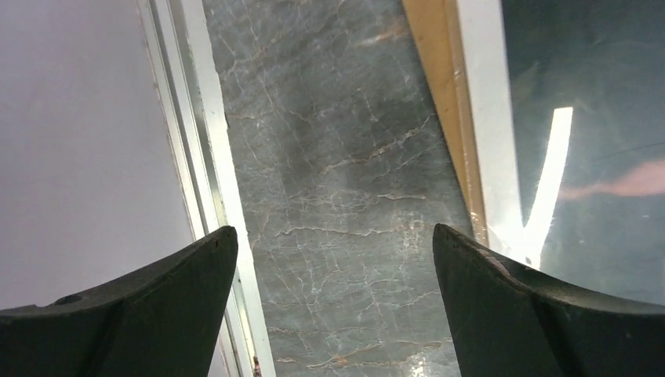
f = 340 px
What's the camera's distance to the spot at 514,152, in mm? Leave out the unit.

160

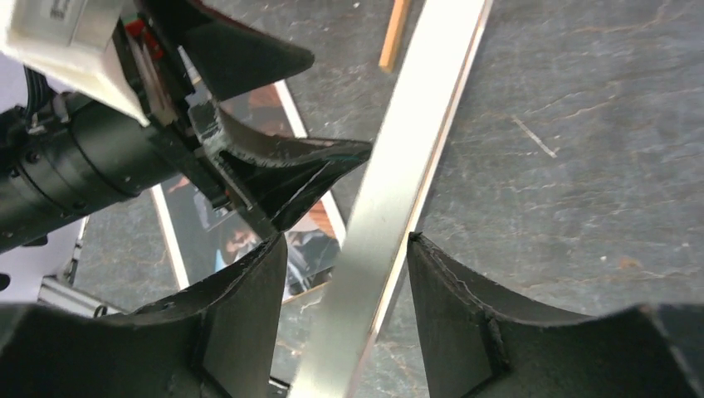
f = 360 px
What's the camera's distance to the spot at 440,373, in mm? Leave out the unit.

102

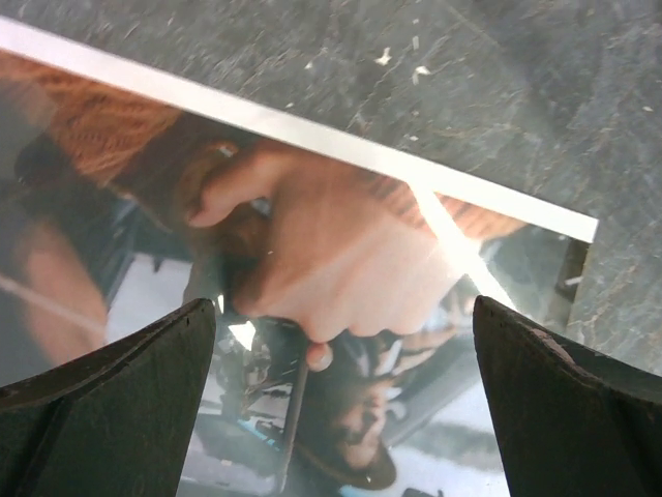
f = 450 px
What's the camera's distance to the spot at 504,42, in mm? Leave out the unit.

280

